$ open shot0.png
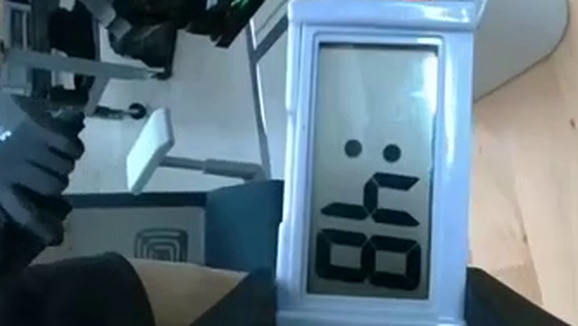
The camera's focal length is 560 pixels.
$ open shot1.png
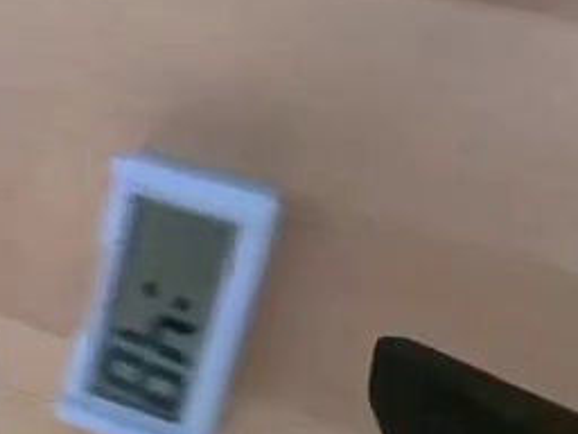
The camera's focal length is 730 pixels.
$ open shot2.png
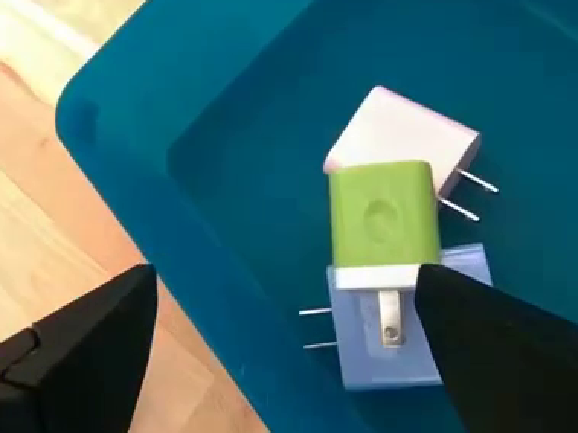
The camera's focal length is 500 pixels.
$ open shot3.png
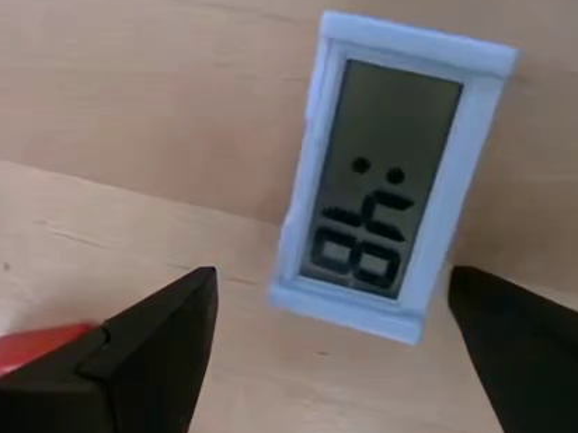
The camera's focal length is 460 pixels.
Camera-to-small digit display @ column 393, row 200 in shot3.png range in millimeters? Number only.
90
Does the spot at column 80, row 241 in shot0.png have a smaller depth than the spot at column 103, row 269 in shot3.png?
no
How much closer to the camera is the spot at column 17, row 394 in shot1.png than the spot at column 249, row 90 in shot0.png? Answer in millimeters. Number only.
2400
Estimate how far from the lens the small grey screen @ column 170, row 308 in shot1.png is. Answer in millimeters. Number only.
157
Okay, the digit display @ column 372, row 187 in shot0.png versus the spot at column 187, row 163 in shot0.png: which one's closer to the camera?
digit display @ column 372, row 187 in shot0.png
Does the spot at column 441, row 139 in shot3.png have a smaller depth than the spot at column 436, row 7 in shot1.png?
yes
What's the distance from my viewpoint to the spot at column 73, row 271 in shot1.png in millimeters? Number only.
168
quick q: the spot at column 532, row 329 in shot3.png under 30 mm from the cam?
no
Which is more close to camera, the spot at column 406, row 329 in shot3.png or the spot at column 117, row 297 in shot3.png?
spot at column 406, row 329 in shot3.png
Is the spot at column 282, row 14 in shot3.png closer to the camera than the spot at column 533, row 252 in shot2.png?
yes
